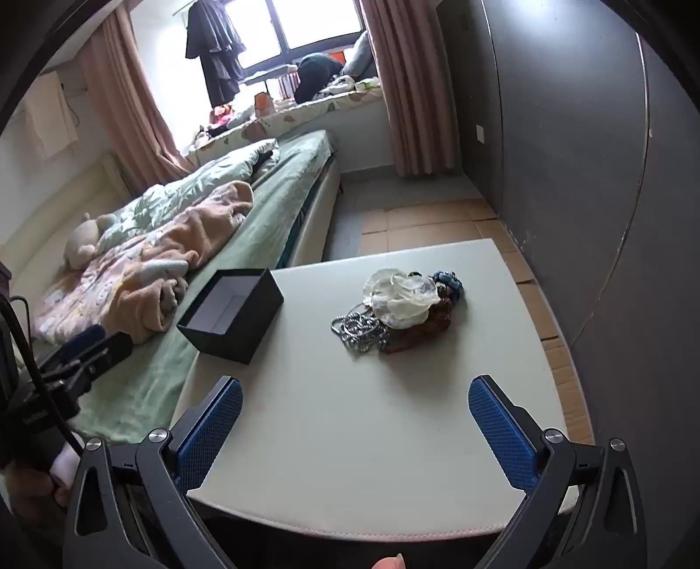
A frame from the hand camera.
point (371, 413) distance from lens - 23.7 centimeters.
distance from camera to point (295, 207) - 82.7 centimeters.
d(point (187, 364), point (413, 113)) - 160.8 centimeters.
point (413, 113) z distance from camera - 125.8 centimeters.
point (187, 364) distance to camera - 33.7 centimeters.
point (523, 290) z-depth - 80.9 centimeters.
point (370, 470) depth estimate - 19.8 centimeters.
point (391, 289) camera range - 28.4 centimeters.
